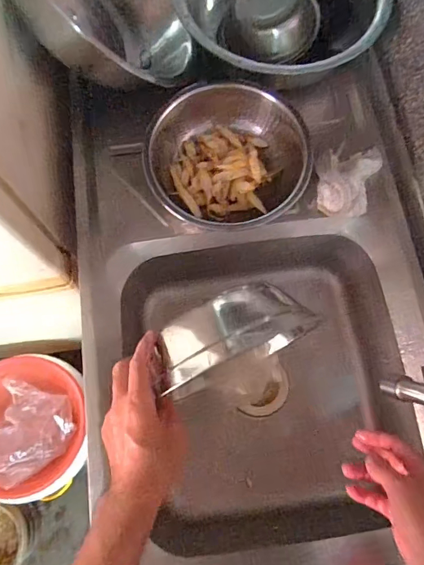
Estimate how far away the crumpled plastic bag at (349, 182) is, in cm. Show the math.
Edges: (356, 153), (355, 217)
Real span ~ 9.8 cm
Span in pixels = sqrt((356 - 355)**2 + (217 - 153)**2) = 64 px
Focal length ~ 420 px
Depth = focal length * real span / span in pixels = 420 * 9.8 / 64 = 64.3 cm
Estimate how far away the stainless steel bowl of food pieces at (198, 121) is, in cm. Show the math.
Edges: (141, 156), (312, 156)
Real span ~ 25.5 cm
Span in pixels = 312 - 141 = 171 px
Depth = focal length * real span / span in pixels = 420 * 25.5 / 171 = 62.6 cm
